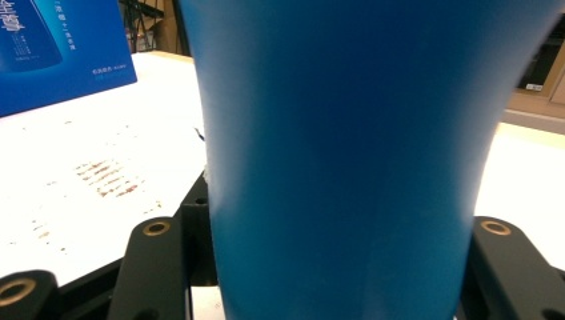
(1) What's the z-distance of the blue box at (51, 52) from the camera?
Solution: About 35.6 centimetres
